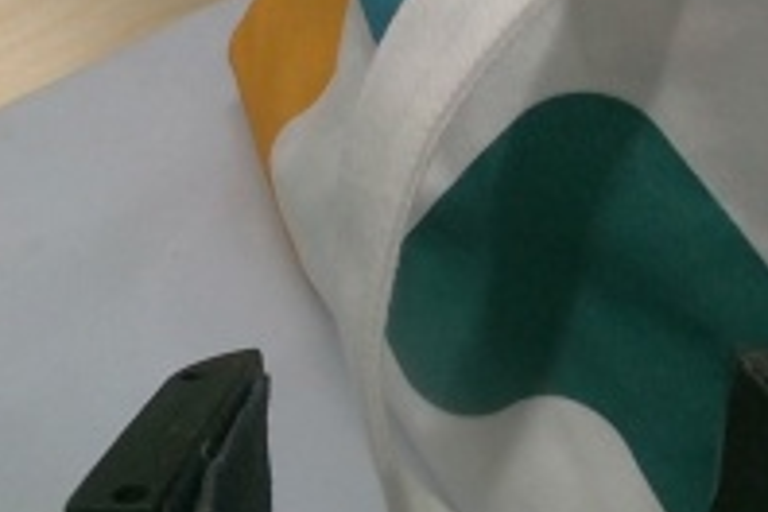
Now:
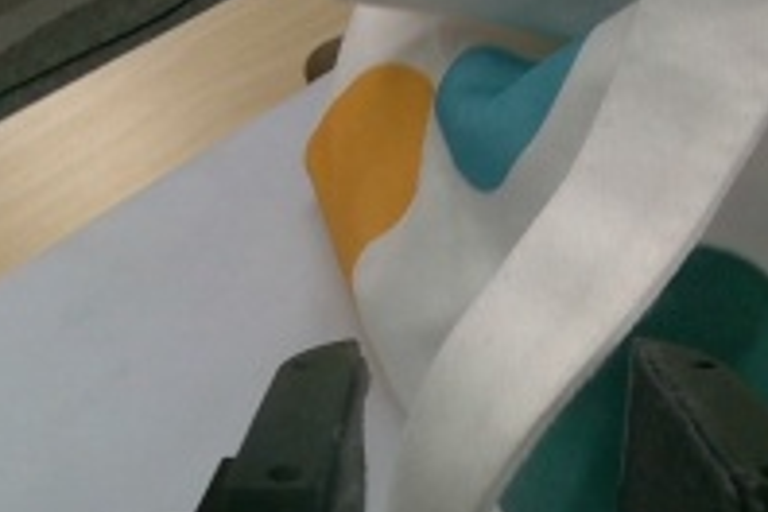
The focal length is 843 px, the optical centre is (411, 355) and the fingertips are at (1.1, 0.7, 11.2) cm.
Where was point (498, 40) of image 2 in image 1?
out of view
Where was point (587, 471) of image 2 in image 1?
[480, 323]
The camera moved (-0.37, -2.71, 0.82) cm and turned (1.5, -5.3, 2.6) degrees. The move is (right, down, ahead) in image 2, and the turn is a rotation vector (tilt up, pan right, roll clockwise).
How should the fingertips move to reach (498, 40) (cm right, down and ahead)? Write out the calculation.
Match in image 1: out of view, so can't triangulate
Estimated depth ≈ 20.9 cm
Right of the camera = (x − centre x) × depth / focal length = (498 − 411) × 20.9 / 843 = 2.2 cm
Down from the camera = (y − centre y) × depth / focal length = (40 − 355) × 20.9 / 843 = -7.8 cm
Offset = (right, down, depth) − fingertips = (2.2, -7.8, 20.9) − (1.1, 0.7, 11.2) = (1.1, -8.5, 9.7) cm
Between the fingers? no
